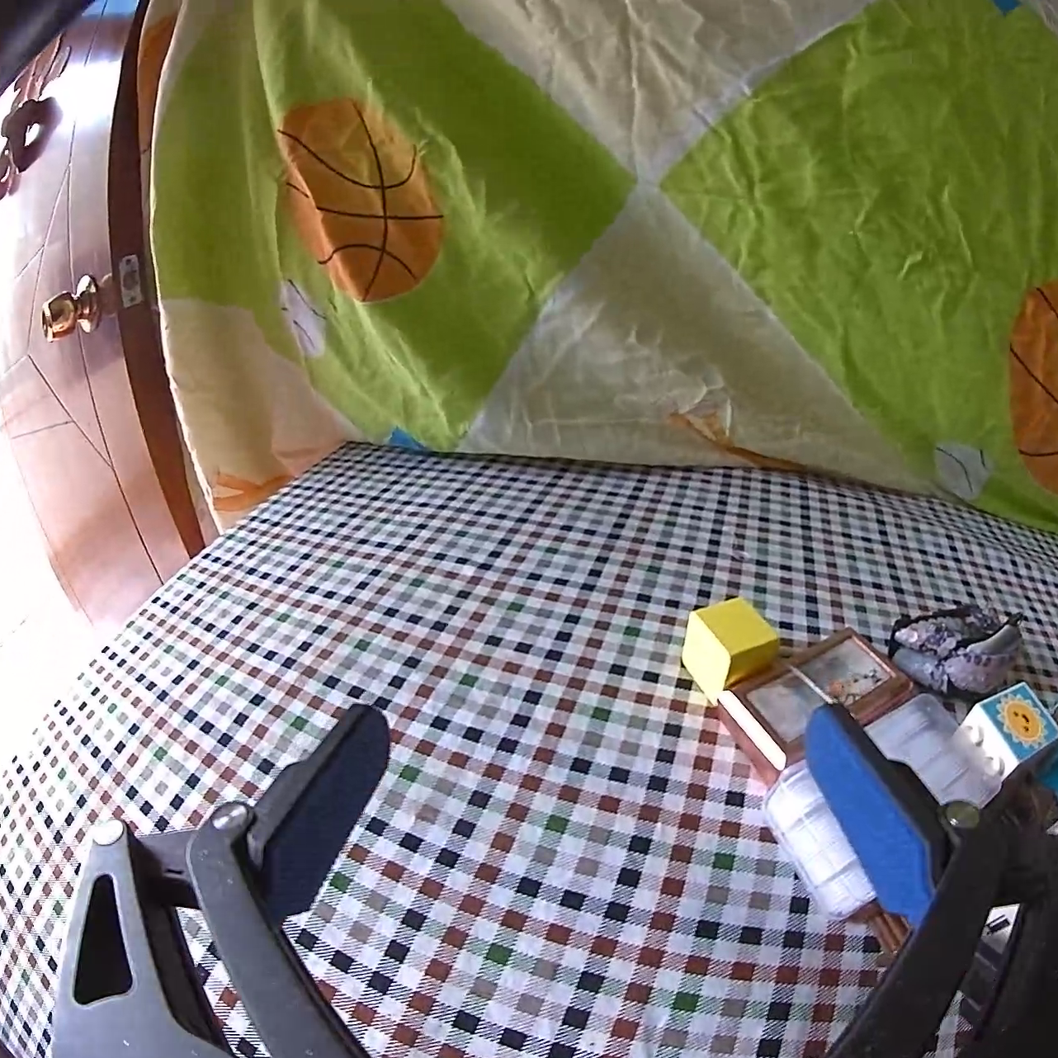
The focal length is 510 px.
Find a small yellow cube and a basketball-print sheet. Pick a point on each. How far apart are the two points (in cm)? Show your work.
Small yellow cube: pixel (731, 642), depth: about 17.9 cm
Basketball-print sheet: pixel (961, 247), depth: about 19.6 cm
Gap in the image plane: about 27.5 cm
Depth gap = 19.6 - 17.9 = 1.7 cm
Straight-line distance = sqrt(gap in the image plane^2 + depth gap^2) = sqrt(27.5^2 + 1.7^2) = 27.6 cm
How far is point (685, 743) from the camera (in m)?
0.176
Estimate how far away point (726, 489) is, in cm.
33.3
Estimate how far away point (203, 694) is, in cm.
17.7
